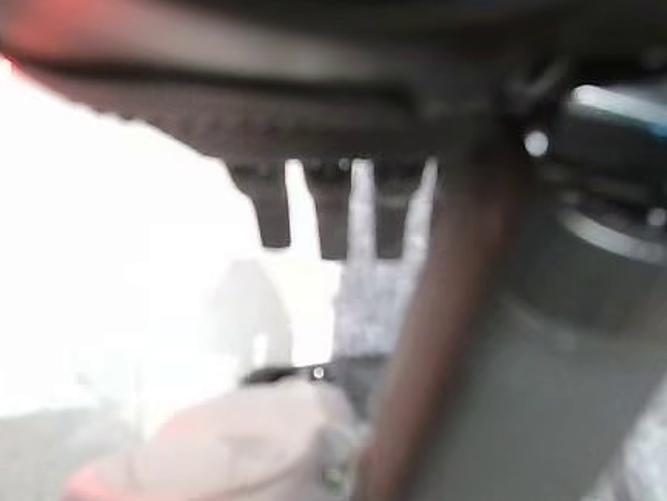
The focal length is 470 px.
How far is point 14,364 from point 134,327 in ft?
0.388

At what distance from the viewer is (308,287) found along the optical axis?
0.502m

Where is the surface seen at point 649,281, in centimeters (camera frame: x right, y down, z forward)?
(3.4, 0.3, 4.7)

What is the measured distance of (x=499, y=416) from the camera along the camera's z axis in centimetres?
6.0

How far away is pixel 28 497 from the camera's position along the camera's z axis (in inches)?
17.86

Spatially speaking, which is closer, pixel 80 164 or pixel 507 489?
pixel 507 489

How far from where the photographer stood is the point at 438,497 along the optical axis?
71mm

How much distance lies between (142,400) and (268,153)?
0.468m

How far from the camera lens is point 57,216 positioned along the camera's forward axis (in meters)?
0.519

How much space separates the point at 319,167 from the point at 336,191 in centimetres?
2.3

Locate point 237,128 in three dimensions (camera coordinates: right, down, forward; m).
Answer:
(-0.013, -0.017, 0.069)

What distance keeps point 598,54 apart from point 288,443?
16.7cm

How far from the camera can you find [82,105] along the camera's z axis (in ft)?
0.217

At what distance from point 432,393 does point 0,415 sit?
54.8cm

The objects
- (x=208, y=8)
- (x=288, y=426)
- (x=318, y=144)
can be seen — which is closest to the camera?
(x=208, y=8)

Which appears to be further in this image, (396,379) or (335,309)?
(335,309)

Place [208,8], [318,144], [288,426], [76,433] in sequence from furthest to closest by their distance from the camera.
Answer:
[76,433] → [288,426] → [318,144] → [208,8]

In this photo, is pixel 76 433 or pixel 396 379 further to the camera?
pixel 76 433

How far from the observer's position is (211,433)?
0.177 meters

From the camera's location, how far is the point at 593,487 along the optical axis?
6.4cm

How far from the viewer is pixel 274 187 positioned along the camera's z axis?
0.145 m

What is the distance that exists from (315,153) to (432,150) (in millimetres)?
19

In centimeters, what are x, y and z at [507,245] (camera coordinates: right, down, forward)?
(2.0, -0.1, 5.3)
